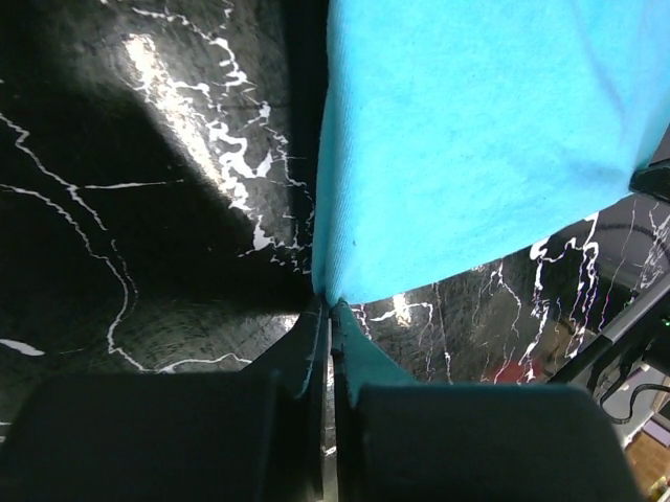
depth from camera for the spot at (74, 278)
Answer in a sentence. Relative to the camera, the spot at (74, 278) sits at a depth of 0.101 m.
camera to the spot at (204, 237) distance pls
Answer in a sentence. Relative to the camera, the spot at (204, 237) sits at a depth of 0.116 m.
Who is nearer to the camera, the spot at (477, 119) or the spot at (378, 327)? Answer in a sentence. Of the spot at (477, 119) and the spot at (378, 327), the shallower in depth is the spot at (477, 119).
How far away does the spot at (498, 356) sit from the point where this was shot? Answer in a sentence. The range from the camera to the spot at (498, 356) is 0.267 m.
